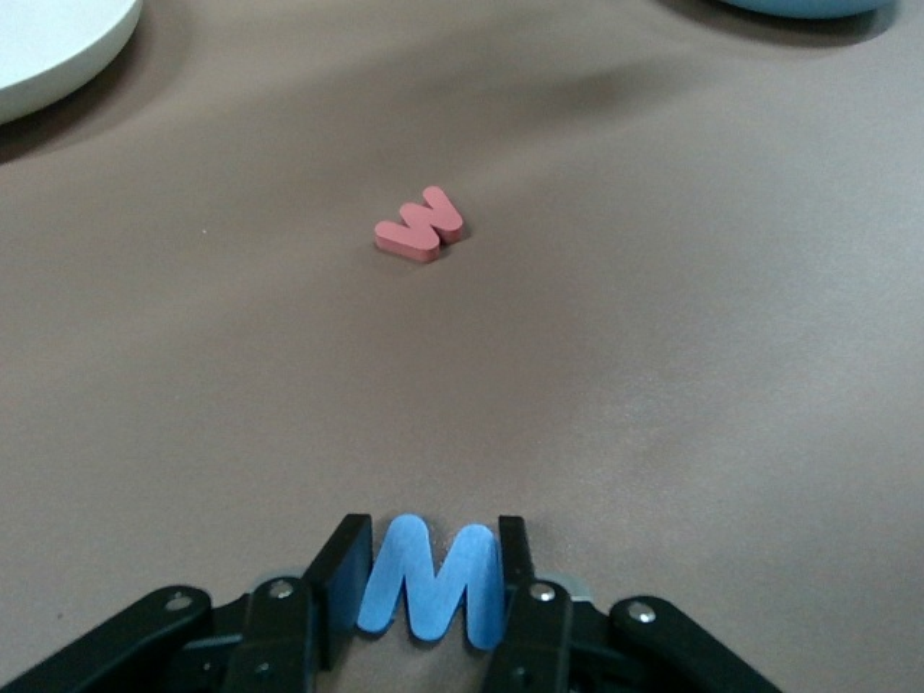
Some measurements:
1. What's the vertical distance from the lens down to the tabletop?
0.167m
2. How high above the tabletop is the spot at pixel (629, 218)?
0.000m
